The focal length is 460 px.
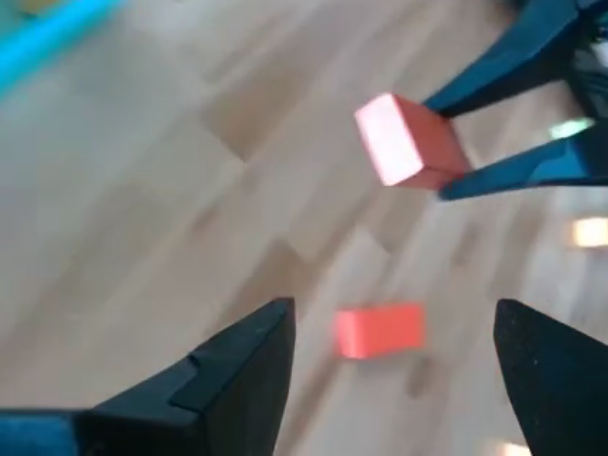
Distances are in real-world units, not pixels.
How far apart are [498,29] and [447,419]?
38.5cm

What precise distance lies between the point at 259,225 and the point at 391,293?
111 millimetres

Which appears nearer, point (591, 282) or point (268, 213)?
point (268, 213)

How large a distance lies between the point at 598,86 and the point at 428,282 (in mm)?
357

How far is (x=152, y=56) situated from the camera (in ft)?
0.90

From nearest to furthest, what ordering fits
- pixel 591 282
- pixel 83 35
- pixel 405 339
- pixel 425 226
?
1. pixel 83 35
2. pixel 405 339
3. pixel 425 226
4. pixel 591 282

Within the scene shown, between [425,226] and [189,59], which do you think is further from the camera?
[425,226]

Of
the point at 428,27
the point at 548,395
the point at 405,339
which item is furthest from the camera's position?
the point at 428,27

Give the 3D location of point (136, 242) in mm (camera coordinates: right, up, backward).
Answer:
(-85, -8, -251)

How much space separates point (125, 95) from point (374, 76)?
0.607 feet

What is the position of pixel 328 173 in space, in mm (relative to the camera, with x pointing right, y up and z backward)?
(18, 37, -321)

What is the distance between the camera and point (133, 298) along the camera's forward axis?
0.24 m

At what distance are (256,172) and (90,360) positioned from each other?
137 mm

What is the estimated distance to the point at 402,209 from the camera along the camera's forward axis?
0.35 meters

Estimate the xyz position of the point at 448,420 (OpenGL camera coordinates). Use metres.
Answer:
(0.110, -0.147, -0.337)

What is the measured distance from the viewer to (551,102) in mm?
497

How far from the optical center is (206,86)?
11.30 inches

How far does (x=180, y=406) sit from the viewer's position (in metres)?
0.06

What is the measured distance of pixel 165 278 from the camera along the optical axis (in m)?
0.26

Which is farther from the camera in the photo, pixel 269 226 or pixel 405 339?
pixel 405 339

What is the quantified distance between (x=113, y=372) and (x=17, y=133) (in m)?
0.12

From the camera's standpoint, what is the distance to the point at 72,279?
23.4 centimetres

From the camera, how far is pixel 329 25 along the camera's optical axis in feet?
1.13
